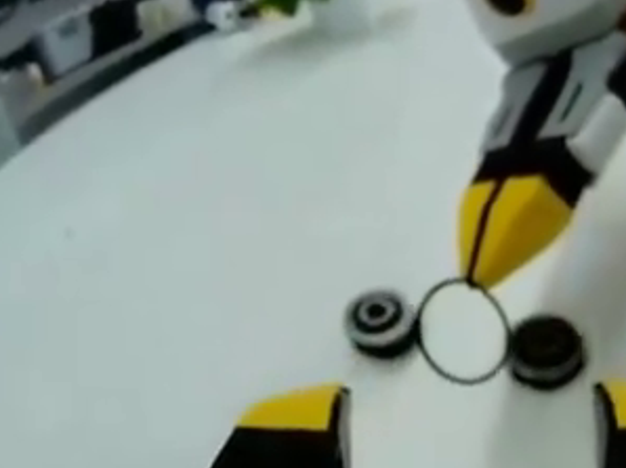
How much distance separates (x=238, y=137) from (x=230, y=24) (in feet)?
2.455

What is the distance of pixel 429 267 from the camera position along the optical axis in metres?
0.294

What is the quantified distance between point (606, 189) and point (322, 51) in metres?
0.604

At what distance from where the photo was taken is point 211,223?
1.361 ft

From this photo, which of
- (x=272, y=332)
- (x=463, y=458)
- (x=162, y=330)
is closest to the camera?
(x=463, y=458)

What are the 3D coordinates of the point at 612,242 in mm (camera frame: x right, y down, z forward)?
(198, 10, 253)

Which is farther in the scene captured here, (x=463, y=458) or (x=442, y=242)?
(x=442, y=242)

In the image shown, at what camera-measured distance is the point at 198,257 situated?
380mm

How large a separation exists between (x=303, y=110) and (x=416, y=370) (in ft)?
1.330

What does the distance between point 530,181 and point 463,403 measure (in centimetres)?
12.4

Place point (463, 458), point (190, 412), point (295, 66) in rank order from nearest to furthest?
point (463, 458) < point (190, 412) < point (295, 66)

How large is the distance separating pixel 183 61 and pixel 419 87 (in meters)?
0.717

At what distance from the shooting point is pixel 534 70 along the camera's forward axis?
20.0 cm

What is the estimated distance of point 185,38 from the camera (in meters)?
2.577

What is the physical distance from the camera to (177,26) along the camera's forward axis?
2212 millimetres

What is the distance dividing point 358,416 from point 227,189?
0.287 meters

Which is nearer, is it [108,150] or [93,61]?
[108,150]

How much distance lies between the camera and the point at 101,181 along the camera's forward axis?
0.580m

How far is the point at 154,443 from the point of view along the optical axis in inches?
9.79

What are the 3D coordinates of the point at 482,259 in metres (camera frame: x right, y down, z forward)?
(0.066, 0.011, 0.167)

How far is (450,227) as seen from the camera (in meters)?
0.316

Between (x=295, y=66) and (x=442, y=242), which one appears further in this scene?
(x=295, y=66)

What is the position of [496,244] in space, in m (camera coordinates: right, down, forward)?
(0.070, 0.005, 0.161)
